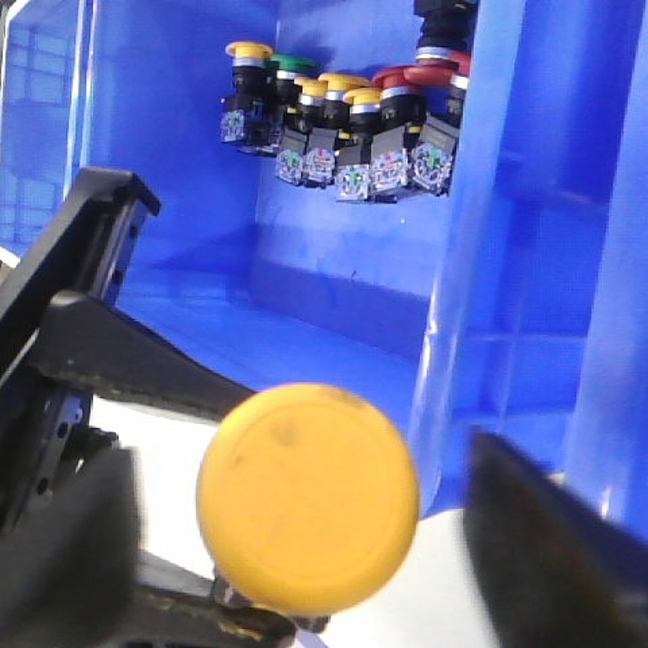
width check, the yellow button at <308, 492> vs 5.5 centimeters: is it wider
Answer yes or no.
No.
